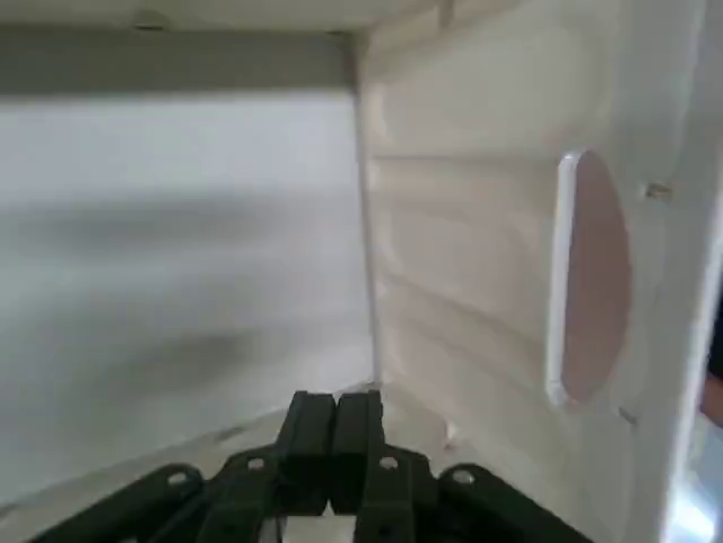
What's nearer the camera in this picture, pixel (298, 324) or pixel (2, 151)? Answer in a sentence.
Answer: In the depth comparison of pixel (298, 324) and pixel (2, 151), the closer one is pixel (2, 151).
For this image, determine the depth of pixel (262, 213). I need it in mm. Answer in a sentence.
Answer: The photo places pixel (262, 213) at a depth of 264 millimeters.
Depth check: which is nearer the camera, pixel (99, 203) or pixel (503, 103)? Answer in a sentence.
Answer: Looking at pixel (99, 203) and pixel (503, 103), the camera sits closer to pixel (503, 103).
How far off is pixel (298, 324) from pixel (2, 151)? I need it in mm. Answer in a sentence.
Answer: A string stretched from pixel (2, 151) to pixel (298, 324) would measure 178 millimeters.
